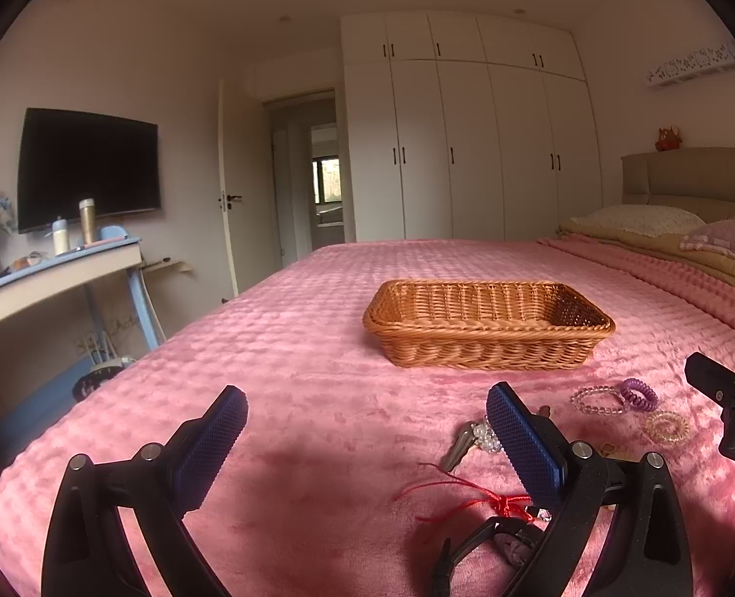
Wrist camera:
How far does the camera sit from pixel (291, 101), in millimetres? 2555
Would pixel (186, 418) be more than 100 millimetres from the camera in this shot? yes
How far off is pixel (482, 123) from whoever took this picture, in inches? 73.1
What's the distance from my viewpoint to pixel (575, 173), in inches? 72.8
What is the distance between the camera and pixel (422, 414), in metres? 0.247
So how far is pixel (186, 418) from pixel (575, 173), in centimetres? 270.0
